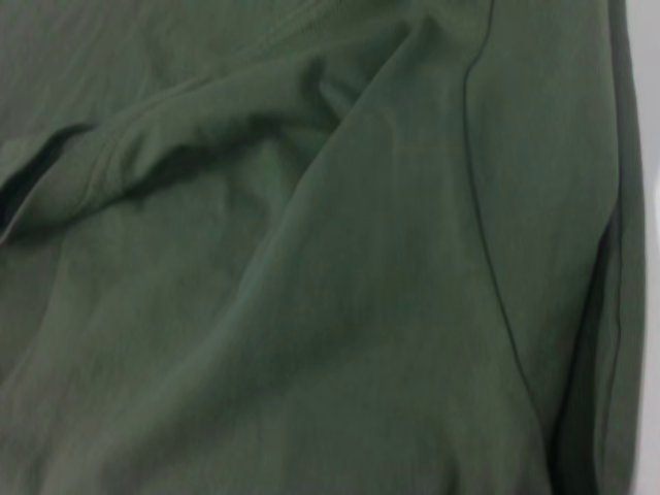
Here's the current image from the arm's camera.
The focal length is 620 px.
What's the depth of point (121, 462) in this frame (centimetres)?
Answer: 26.7 cm
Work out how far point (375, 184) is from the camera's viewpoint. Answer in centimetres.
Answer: 27.1 cm
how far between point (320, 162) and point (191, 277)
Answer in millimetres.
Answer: 82 mm
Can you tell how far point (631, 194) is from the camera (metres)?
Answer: 0.221 m
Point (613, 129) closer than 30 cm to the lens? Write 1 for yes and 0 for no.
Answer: 1
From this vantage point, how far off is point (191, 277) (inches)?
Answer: 11.6 in
